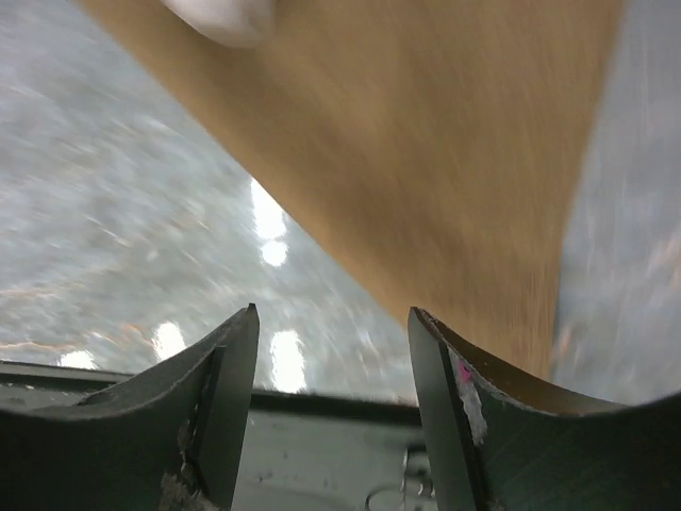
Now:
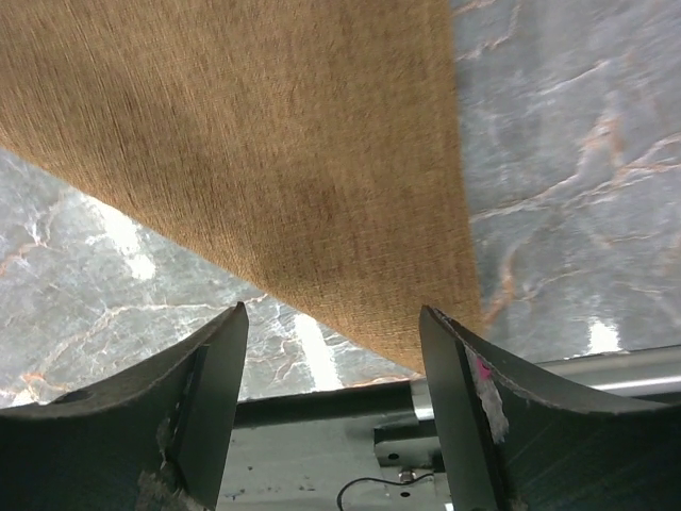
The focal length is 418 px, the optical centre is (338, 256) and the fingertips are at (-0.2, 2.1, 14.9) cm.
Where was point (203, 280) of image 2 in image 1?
[319, 282]
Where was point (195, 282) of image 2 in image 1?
[311, 281]
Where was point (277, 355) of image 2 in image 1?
[354, 360]
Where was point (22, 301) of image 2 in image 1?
[159, 264]
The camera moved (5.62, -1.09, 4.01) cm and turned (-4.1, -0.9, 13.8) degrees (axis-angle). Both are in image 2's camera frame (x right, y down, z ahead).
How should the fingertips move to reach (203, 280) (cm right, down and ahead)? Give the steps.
Same point in image 1: (319, 282)
Lens distortion: small
Corrected for the turn = (319, 282) rotated by (4.1, 0.9, -13.8) degrees = (329, 255)
Disparity in x = 329 - 203 = 126 px
Pixels from centre = 329 - 338 = -9 px
Depth = (focal length × move right - pixels from centre × move ahead) / disparity = (418 × 5.62 - (-9) × 4.01) / 126 = (2349.16 - (-36.09)) / 126 = 2385.25 / 126 = 18.9 cm
Right of the camera = (x - centre x) × depth / focal length = (203 - 338) × 18.9 / 418 = -6.1 cm
Down from the camera = (y - centre y) × depth / focal length = (280 - 256) × 18.9 / 418 = 1.1 cm
Offset = (right, down, depth) - fingertips = (-6.1, 1.1, 18.9) - (-0.2, 2.1, 14.9) = (-5.9, -1.0, 4.0) cm
If I closed now, would that point be between the fingertips? no
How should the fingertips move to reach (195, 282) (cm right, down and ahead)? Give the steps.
Same point in image 1: (311, 281)
Lens distortion: small
Corrected for the turn = (311, 281) rotated by (4.1, 0.9, -13.8) degrees = (321, 256)
Disparity in x = 321 - 195 = 126 px
Pixels from centre = 321 - 338 = -17 px
Depth = (focal length × move right - pixels from centre × move ahead) / disparity = (418 × 5.62 - (-17) × 4.01) / 126 = (2349.16 - (-68.17)) / 126 = 2417.33 / 126 = 19.2 cm
Right of the camera = (x - centre x) × depth / focal length = (195 - 338) × 19.2 / 418 = -6.6 cm
Down from the camera = (y - centre y) × depth / focal length = (282 - 256) × 19.2 / 418 = 1.2 cm
Offset = (right, down, depth) - fingertips = (-6.6, 1.2, 19.2) - (-0.2, 2.1, 14.9) = (-6.4, -0.9, 4.3) cm
If I closed now, would that point be between the fingertips? no
